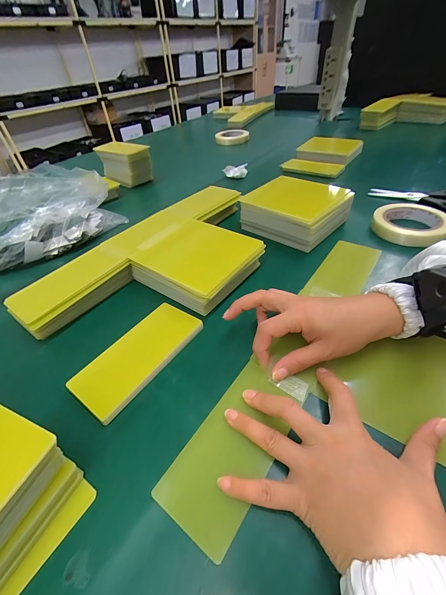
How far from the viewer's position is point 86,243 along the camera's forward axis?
49.3 centimetres

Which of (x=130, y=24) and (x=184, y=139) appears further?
(x=130, y=24)

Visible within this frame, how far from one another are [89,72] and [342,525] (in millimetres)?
2892

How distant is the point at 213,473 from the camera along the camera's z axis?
0.209m

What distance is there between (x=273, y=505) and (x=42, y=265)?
1.572ft

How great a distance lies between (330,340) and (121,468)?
212 millimetres

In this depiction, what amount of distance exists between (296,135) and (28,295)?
3.738ft

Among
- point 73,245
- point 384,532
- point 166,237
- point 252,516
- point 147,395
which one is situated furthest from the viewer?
point 73,245

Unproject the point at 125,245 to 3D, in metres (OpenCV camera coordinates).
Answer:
(-0.147, -0.078, 0.399)

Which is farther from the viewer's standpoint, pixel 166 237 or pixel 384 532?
pixel 166 237

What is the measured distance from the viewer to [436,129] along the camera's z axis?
87.0 cm

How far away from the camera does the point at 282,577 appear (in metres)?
0.167

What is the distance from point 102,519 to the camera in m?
0.196

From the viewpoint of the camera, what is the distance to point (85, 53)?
6.434 feet

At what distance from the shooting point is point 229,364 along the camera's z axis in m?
0.288

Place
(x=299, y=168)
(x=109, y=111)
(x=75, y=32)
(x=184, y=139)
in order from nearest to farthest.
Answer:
(x=299, y=168)
(x=184, y=139)
(x=75, y=32)
(x=109, y=111)

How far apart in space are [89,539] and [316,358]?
22.6 centimetres

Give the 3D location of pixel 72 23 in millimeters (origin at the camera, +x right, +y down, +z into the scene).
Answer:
(-970, -1766, 1711)

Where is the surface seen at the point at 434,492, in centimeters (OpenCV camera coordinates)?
(13.5, 12.4, 16.9)

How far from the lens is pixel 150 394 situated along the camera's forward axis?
0.855 ft

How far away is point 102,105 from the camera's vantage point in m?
2.177

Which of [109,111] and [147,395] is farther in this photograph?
[109,111]

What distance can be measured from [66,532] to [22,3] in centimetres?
256.8
